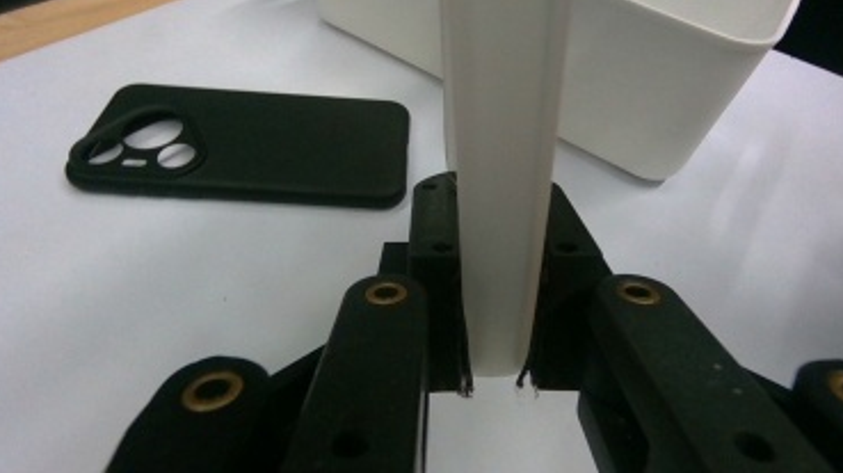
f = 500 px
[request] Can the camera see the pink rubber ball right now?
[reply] no
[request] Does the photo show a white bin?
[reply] yes
